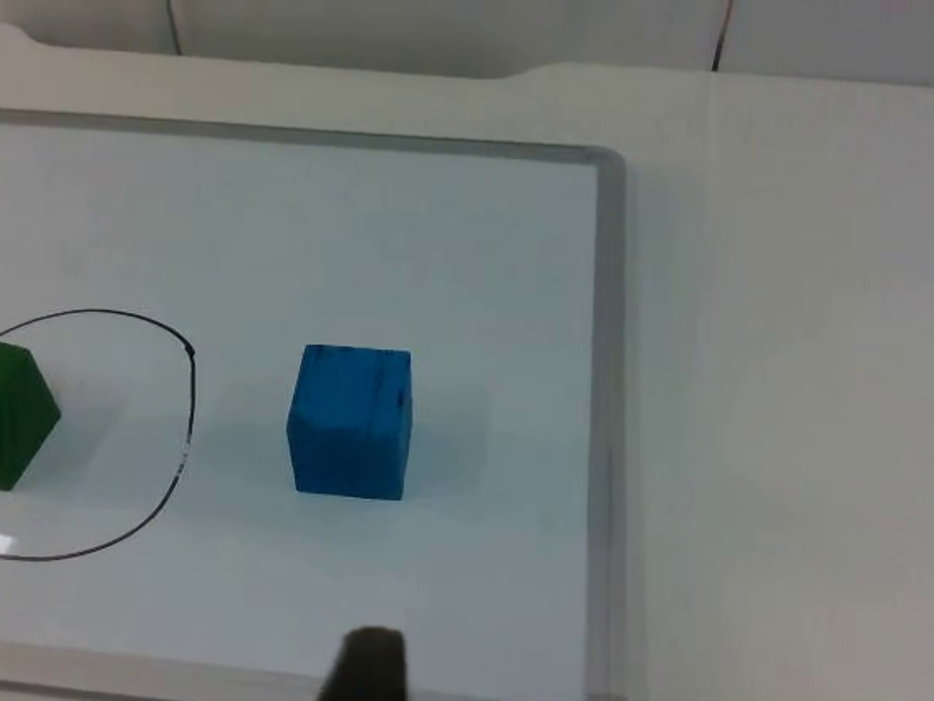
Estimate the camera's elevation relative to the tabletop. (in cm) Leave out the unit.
38.7
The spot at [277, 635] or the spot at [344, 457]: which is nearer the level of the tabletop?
spot at [277, 635]
